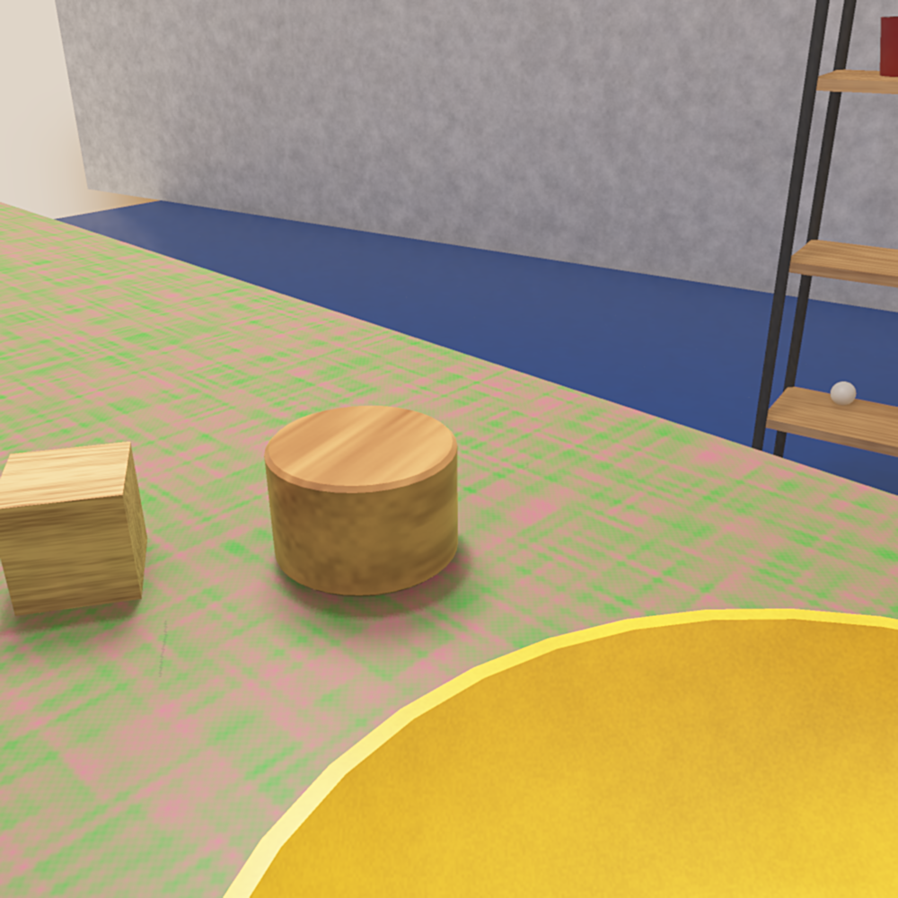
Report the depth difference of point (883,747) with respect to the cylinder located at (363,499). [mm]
-72
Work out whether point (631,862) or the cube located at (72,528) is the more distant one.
cube located at (72,528)
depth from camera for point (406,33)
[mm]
3760
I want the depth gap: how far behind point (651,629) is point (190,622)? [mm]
74
